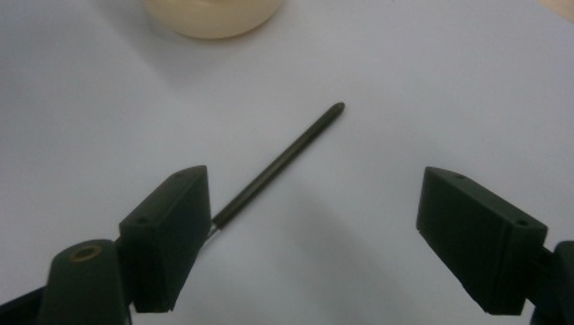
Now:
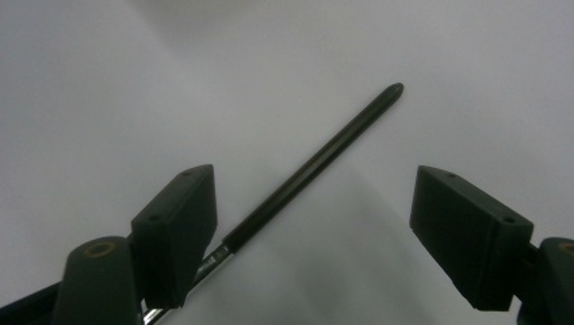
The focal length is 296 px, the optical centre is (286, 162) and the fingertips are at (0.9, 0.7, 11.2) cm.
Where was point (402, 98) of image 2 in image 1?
[345, 112]
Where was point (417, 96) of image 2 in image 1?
[357, 111]
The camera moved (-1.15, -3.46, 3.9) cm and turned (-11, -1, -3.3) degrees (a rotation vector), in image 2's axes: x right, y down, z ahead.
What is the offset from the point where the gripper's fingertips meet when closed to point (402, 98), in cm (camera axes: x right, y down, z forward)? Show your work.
Match in image 1: (345, 112)
Lens distortion: small
Without the rotation = (345, 112) rotated by (11, 1, 3.3) degrees = (358, 54)
Disparity in x = 358 - 402 = -44 px
Pixels from centre = 358 - 286 = 72 px
Depth = (focal length * move right - pixels from centre * move ahead) / disparity = (296 * (-1.15) - 72 * 3.9) / (-44) = (-340.4 - 280.8) / (-44) = -621.2 / (-44) = 14.1 cm
Right of the camera = (x - centre x) * depth / focal length = (402 - 286) * 14.1 / 296 = 5.5 cm
Down from the camera = (y - centre y) * depth / focal length = (98 - 162) * 14.1 / 296 = -3.0 cm
Offset = (right, down, depth) - fingertips = (5.5, -3.0, 14.1) - (0.9, 0.7, 11.2) = (4.6, -3.7, 2.9) cm
Between the fingers? no
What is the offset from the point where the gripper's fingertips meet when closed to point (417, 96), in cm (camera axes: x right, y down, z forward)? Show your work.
Match in image 1: (357, 111)
Lens distortion: small
Without the rotation = (357, 111) rotated by (11, 1, 3.3) degrees = (371, 54)
Disparity in x = 371 - 417 = -46 px
Pixels from centre = 371 - 286 = 85 px
Depth = (focal length * move right - pixels from centre * move ahead) / disparity = (296 * (-1.15) - 85 * 3.9) / (-46) = (-340.4 - 331.5) / (-46) = -671.9 / (-46) = 14.6 cm
Right of the camera = (x - centre x) * depth / focal length = (417 - 286) * 14.6 / 296 = 6.5 cm
Down from the camera = (y - centre y) * depth / focal length = (96 - 162) * 14.6 / 296 = -3.3 cm
Offset = (right, down, depth) - fingertips = (6.5, -3.3, 14.6) - (0.9, 0.7, 11.2) = (5.6, -4.0, 3.4) cm
Between the fingers? no
